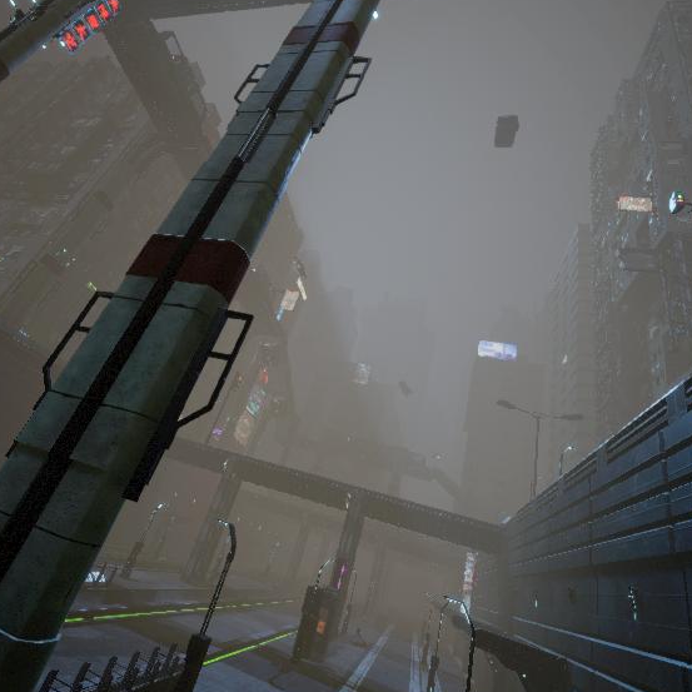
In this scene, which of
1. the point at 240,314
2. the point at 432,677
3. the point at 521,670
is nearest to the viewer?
the point at 240,314

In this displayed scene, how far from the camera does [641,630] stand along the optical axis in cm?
1255

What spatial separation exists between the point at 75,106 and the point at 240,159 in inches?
2704

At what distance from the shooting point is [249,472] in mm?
40556

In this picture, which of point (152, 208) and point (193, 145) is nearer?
point (193, 145)

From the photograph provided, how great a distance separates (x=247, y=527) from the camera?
78.3 metres

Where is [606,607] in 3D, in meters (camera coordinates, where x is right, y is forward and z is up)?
(9.28, 14.99, -9.38)

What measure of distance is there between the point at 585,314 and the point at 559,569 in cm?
7000

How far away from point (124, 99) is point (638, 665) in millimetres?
69889

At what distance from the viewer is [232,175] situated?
871 cm

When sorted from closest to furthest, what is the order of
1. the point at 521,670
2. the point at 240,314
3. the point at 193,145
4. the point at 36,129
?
1. the point at 240,314
2. the point at 521,670
3. the point at 193,145
4. the point at 36,129

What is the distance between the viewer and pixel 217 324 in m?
7.08

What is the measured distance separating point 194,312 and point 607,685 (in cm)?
1735

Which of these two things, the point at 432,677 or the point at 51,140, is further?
the point at 51,140

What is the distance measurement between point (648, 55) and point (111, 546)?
99.6 m

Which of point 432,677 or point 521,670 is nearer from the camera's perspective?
point 521,670

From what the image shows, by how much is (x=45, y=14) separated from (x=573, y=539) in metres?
33.9

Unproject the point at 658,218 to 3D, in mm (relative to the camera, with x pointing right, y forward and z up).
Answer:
(31474, 42023, 12989)

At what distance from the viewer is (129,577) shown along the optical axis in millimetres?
30511

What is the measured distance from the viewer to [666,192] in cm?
4313

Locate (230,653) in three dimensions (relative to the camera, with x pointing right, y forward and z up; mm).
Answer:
(-7017, 23954, -18457)

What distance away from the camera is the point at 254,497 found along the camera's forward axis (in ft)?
242

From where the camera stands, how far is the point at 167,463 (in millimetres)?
51364
